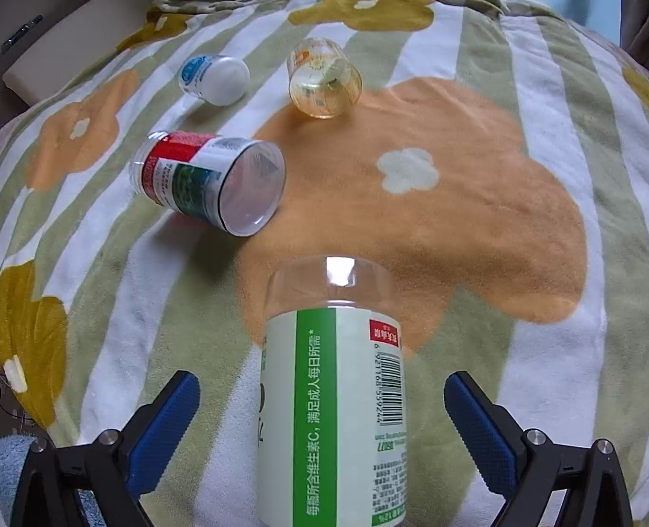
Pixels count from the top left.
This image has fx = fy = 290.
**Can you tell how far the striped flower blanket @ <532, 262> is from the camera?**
14.4 centimeters

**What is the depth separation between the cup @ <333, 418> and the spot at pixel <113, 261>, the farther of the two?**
12.7 centimeters

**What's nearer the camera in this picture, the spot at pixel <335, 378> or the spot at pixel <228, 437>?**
the spot at pixel <335, 378>

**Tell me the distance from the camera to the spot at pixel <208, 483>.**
12.6 centimeters

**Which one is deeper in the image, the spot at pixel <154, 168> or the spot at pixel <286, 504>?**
the spot at pixel <154, 168>

